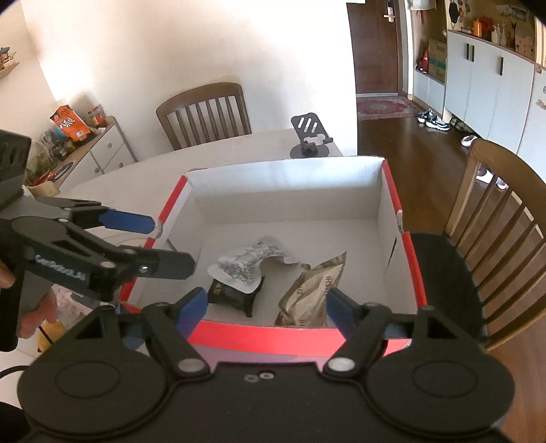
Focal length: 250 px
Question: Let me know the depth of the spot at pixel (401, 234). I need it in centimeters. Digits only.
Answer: 21.5

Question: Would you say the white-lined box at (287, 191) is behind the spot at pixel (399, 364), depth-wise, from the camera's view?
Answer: yes

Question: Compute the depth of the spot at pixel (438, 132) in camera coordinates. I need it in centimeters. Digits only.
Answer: 181.9

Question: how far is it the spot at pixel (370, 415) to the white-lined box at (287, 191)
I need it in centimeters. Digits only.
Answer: 32.3

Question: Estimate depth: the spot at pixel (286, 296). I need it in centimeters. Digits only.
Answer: 27.9

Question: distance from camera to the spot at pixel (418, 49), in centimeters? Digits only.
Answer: 180.4

